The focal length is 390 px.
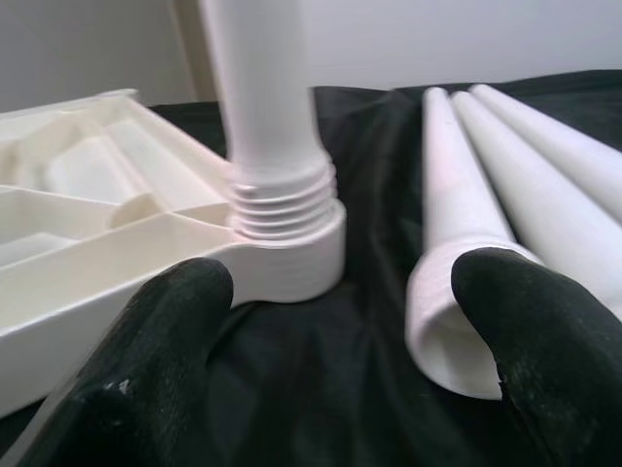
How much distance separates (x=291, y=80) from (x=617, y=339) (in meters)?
0.135

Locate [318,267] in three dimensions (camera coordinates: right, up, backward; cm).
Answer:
(0.3, -1.8, -19.3)

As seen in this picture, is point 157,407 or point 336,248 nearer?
point 157,407

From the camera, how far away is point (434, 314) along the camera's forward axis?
12.2cm

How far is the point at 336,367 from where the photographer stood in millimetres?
160

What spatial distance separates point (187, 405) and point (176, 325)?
0.046ft

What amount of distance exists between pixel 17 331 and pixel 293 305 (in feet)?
0.377

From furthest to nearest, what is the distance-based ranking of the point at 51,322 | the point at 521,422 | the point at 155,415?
the point at 51,322 → the point at 521,422 → the point at 155,415

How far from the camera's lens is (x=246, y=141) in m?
0.167

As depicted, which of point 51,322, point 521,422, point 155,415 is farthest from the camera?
point 51,322

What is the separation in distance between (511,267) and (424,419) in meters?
0.076

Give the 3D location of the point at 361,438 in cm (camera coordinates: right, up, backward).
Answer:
(1.7, -7.0, -13.0)

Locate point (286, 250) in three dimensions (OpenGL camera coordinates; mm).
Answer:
(-12, -10, -183)

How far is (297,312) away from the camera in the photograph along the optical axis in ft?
0.646

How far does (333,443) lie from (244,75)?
0.450 ft

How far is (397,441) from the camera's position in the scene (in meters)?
0.128

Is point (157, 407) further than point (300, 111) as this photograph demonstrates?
No

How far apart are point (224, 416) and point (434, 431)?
2.90 inches

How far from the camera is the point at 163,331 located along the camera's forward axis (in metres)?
0.066

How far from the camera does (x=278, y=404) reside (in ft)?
0.478

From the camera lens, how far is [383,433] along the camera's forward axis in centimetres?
13.1

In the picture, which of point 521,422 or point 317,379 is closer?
point 521,422

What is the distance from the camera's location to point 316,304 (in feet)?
0.660
